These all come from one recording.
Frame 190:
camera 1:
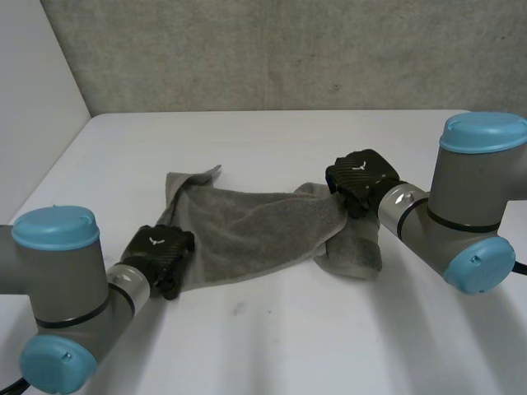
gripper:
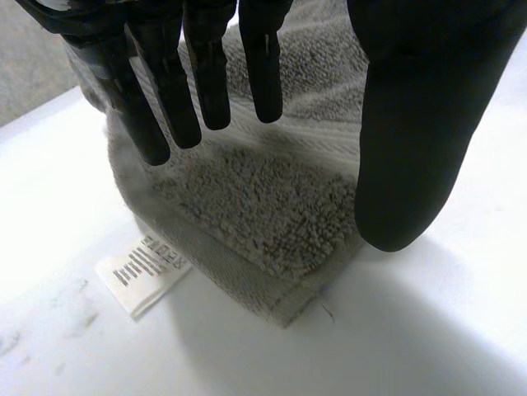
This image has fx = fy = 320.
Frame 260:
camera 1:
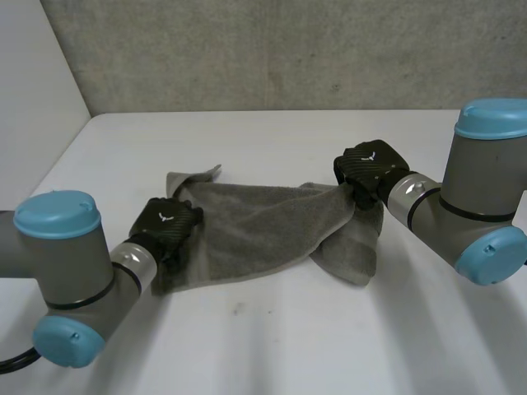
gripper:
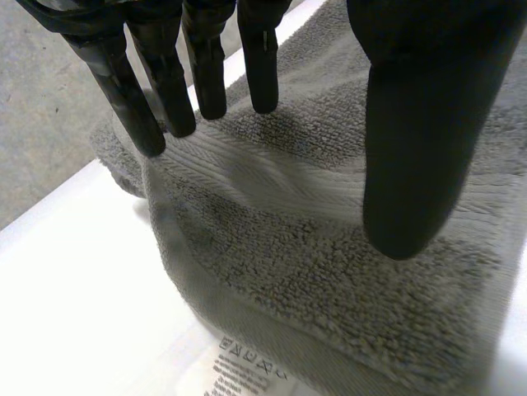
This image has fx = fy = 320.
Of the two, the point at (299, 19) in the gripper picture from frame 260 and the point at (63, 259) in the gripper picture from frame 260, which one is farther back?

The point at (299, 19) in the gripper picture from frame 260

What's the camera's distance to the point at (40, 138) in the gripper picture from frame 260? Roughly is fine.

About 55 centimetres

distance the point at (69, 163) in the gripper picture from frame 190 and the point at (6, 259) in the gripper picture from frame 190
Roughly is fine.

About 14 centimetres

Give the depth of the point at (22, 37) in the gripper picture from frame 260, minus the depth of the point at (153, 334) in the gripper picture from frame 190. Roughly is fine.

29 centimetres

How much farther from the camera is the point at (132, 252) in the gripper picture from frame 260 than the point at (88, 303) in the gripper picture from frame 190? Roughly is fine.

10 centimetres

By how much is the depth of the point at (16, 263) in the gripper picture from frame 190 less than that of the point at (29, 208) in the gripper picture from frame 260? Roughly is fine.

28 centimetres

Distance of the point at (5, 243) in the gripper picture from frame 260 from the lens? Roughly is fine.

About 51 centimetres

